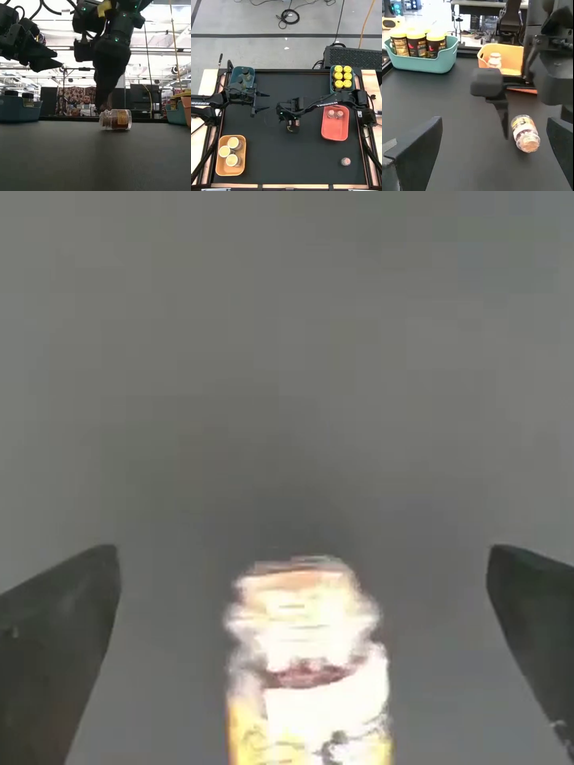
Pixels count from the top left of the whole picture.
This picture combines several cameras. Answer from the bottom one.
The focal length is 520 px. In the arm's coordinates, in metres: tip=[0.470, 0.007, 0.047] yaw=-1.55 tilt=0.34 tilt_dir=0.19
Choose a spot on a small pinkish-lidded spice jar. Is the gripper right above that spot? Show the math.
Small pinkish-lidded spice jar: at (305, 656)
Going straight down, the gripper lands at: (304, 561)
Offset right in the picture ≈ 0.000 m
Offset up in the picture ≈ -0.018 m
Picture right, in the arm's axes = (cos(yaw), sin(yaw)) = (cos(-1.55), sin(-1.55)) = (0.021, -1.000)
Picture up, in the arm's axes = (-sin(yaw), cos(yaw)) = (1.000, 0.021)
Move = offset right * picture right + offset up * picture up = 0.000 * (0.021, -1.000) + (-0.018) * (1.000, 0.021) = (-0.018, 0.000) m
Goal = tip + move = (0.470, 0.007) + (-0.018, 0.000) = (0.452, 0.007) m
Distance to move = sqrt((-0.018)^2 + 0.000^2) = 0.018 m
Lined up (within 0.02 m)? 0.018 < 0.02, so yes
